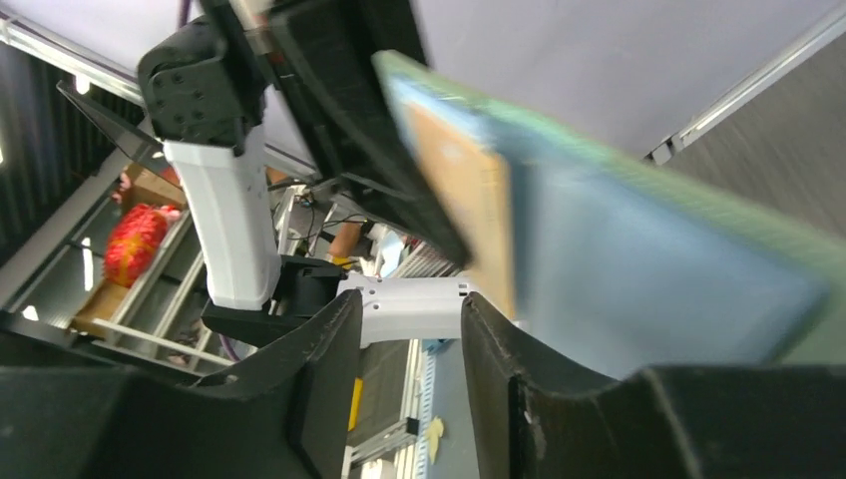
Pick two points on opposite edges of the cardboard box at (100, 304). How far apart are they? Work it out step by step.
True size: about 39.6 cm
Endpoints: (87, 332), (112, 282)
Size in the image = sqrt((112 - 87)^2 + (332 - 282)^2) = 56 px
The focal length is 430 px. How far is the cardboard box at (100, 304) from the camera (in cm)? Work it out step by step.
Distance = focal length * true size / size in the image = 430 * 39.6 / 56 = 304.1 cm
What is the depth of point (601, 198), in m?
0.102
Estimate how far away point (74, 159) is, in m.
3.510
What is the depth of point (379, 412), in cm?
107.5
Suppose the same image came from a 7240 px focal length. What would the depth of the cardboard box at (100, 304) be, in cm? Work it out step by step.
Distance = focal length * true size / size in the image = 7240 * 39.6 / 56 = 5119.7 cm
